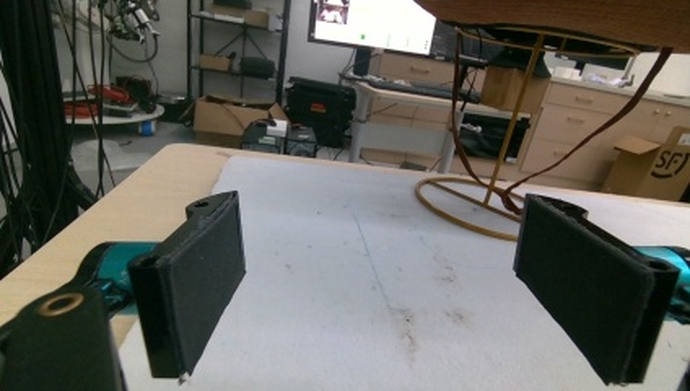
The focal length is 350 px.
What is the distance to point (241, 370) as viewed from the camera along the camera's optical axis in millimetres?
165

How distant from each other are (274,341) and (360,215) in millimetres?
173

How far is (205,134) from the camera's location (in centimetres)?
256.5

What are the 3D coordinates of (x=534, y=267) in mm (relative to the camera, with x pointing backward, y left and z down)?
(-96, -52, 20)

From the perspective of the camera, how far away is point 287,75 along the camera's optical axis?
3139 millimetres

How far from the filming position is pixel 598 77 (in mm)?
2942

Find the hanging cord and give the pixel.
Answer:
[633, 100]

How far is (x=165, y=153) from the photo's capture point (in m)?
0.464

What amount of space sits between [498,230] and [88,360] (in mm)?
359

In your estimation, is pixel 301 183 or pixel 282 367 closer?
pixel 282 367

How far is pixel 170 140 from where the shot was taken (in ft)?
8.105

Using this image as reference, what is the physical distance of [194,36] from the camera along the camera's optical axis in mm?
2960

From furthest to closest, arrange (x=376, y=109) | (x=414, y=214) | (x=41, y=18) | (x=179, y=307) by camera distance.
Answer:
(x=376, y=109)
(x=41, y=18)
(x=414, y=214)
(x=179, y=307)

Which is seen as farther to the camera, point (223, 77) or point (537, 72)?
point (223, 77)

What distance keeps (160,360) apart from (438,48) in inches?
79.13

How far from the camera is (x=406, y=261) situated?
27.4 centimetres

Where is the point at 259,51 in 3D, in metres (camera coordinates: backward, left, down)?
(-3.090, 0.752, -1.265)

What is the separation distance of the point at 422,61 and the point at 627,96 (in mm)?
1651
